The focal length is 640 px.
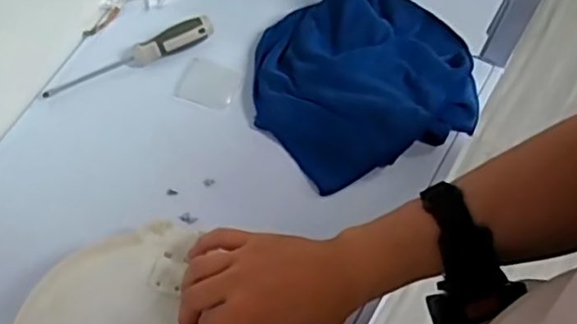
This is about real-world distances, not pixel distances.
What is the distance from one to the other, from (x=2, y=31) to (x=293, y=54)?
0.379m

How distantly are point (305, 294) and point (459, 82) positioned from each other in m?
0.286

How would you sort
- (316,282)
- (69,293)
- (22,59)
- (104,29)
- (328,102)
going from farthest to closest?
(22,59) > (104,29) > (328,102) > (69,293) > (316,282)

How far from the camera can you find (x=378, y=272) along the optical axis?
46.8 centimetres

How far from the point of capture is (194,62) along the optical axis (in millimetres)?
677

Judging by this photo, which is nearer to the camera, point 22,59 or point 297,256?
point 297,256

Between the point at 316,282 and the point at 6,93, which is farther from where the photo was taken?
the point at 6,93

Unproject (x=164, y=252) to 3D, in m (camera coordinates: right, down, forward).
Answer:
(-0.109, 0.080, 0.562)

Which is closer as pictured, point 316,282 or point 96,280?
point 316,282

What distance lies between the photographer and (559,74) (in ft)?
6.482

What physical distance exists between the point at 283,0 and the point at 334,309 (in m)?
0.381

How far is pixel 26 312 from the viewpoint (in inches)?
20.17

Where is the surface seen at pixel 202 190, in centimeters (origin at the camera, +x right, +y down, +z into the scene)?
(-8.5, 2.8, 62.8)

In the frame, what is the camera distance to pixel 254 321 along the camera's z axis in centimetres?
46.1

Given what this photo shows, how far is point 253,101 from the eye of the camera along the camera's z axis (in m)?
0.656

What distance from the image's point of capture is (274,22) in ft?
2.324

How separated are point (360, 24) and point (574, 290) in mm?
382

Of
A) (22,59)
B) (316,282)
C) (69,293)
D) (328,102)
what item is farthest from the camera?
(22,59)

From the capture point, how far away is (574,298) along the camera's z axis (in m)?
0.322

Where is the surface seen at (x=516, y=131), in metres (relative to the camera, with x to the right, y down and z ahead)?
(0.599, -0.079, 1.709)

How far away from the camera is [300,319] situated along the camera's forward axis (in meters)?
0.466

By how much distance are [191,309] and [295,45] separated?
0.961ft

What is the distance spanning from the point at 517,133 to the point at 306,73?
48.15 inches
